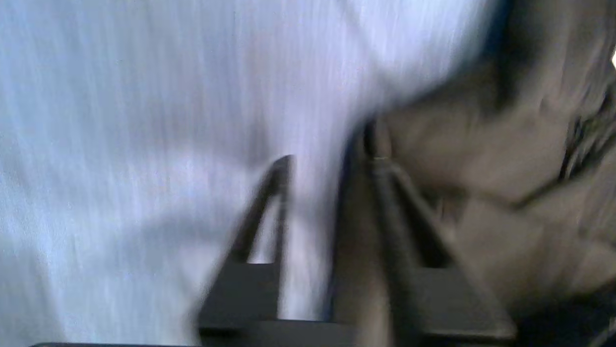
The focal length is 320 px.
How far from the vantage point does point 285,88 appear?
0.123m

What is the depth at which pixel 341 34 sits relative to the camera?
130mm

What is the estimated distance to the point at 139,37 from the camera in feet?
0.314

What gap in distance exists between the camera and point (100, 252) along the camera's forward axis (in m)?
0.104

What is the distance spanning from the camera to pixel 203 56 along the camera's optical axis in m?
0.105

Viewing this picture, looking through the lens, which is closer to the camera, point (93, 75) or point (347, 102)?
point (93, 75)

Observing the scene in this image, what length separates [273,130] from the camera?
124mm

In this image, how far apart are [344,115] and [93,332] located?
12.3cm

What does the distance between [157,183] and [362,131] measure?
87mm

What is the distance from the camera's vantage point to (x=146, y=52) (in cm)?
9.7

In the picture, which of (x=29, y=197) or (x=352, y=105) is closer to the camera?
(x=29, y=197)

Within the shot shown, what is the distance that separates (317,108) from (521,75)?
11.2 cm

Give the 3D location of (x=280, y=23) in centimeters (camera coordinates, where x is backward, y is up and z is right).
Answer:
(-11.5, 5.3, -1.0)

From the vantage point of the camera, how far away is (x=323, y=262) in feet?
0.507

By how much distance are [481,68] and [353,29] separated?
8.1 cm

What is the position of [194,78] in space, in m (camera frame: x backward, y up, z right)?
(-0.105, 0.031, -0.037)

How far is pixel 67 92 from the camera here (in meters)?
0.090

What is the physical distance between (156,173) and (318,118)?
0.064 meters

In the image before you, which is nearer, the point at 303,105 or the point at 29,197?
the point at 29,197

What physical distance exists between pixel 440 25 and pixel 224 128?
116 millimetres

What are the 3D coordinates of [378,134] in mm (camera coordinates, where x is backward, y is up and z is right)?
(-145, 17, 31)
